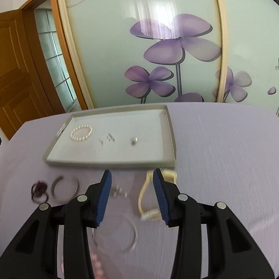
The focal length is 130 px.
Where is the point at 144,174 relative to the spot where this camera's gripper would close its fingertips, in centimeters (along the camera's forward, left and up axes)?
(10.3, -1.4, -2.6)

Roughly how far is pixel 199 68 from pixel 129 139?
598mm

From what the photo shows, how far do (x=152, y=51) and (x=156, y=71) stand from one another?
4.49 inches

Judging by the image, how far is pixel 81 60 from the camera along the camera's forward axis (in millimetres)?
593

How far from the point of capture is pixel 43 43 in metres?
1.195

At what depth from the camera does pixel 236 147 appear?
242mm

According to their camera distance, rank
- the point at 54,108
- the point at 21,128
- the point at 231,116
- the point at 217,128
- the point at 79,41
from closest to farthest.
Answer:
the point at 217,128 < the point at 231,116 < the point at 21,128 < the point at 79,41 < the point at 54,108

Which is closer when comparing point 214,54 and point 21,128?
point 21,128

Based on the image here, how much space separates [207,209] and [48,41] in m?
2.504

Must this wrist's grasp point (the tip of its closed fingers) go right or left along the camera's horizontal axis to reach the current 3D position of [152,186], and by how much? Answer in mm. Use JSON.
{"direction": "right", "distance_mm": 28}

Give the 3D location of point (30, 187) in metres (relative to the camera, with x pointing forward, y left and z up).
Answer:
(0.221, 0.261, -0.116)

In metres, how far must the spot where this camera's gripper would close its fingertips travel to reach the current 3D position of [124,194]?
0.096

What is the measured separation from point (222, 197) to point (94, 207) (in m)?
0.205

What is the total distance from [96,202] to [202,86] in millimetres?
788

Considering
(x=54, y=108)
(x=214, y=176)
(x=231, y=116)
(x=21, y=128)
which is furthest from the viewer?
(x=54, y=108)

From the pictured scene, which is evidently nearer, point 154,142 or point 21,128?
point 154,142

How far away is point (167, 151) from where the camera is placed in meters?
0.260

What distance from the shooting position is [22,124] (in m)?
1.014

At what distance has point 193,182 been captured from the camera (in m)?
0.206

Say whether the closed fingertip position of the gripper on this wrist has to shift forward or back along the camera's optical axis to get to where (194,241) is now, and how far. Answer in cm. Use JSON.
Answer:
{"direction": "back", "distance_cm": 8.6}

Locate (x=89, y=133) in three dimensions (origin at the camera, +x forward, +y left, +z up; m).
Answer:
(0.327, 0.130, 0.015)

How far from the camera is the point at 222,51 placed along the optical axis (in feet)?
1.599

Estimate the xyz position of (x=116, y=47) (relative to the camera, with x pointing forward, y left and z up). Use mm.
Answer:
(550, 108, 468)

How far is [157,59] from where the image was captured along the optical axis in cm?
58.7

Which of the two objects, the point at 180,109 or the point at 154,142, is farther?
the point at 180,109

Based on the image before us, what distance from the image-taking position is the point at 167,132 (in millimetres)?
300

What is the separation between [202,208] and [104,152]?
0.239 meters
